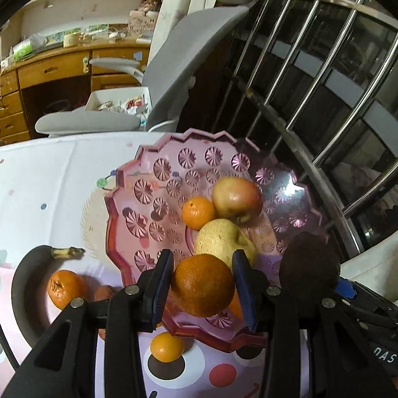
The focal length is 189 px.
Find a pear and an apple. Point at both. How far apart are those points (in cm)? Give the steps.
Pear: pixel (220, 239), depth ≈ 18.0 cm
Apple: pixel (237, 196), depth ≈ 22.2 cm
Offset in the image plane ≈ 5.0 cm
Depth offset = 22.2 − 18.0 = 4.2 cm
Distance = √(offset in the image plane² + depth offset²) = √(5.0² + 4.2²) = 6.5 cm
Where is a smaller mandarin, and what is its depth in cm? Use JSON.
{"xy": [167, 346], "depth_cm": 14.2}
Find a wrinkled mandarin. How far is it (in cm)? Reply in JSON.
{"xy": [64, 289], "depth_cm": 13.4}
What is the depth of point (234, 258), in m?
0.110
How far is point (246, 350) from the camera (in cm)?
17.5
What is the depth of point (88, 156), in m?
0.270
